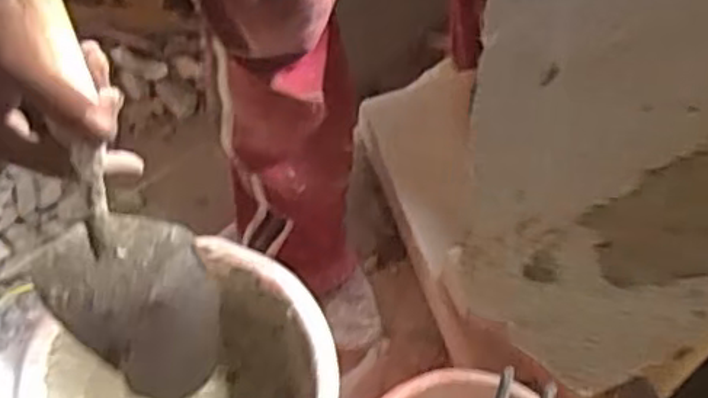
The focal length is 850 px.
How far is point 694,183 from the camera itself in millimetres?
250

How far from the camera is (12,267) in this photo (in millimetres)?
1882

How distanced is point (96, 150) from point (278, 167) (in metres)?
0.390

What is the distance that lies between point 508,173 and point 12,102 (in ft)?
0.991

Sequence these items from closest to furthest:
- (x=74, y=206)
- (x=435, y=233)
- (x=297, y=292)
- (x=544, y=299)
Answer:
1. (x=544, y=299)
2. (x=297, y=292)
3. (x=435, y=233)
4. (x=74, y=206)

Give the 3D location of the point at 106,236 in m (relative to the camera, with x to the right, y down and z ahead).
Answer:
(-0.141, 0.022, 0.498)

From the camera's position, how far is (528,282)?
0.997 ft

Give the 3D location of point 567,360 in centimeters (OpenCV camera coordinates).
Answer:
(8.3, 6.3, 31.9)

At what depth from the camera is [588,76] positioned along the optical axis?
1.043 ft

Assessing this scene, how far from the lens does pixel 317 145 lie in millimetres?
890

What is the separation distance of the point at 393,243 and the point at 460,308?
0.161m

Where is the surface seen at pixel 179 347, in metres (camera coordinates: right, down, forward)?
(-0.087, 0.075, 0.428)

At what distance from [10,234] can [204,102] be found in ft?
1.760

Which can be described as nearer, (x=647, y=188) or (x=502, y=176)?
(x=647, y=188)

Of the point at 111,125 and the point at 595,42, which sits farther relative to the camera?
the point at 111,125

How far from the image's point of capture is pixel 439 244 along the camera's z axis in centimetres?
98.4

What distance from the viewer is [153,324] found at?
16.85 inches

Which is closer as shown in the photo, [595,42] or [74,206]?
[595,42]

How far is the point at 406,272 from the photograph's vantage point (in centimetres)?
106.9

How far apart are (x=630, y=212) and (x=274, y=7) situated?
1.393 ft

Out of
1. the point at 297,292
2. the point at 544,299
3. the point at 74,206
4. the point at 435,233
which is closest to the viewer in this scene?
the point at 544,299

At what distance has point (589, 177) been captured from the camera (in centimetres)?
27.7

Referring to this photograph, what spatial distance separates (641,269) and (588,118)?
5.7 cm
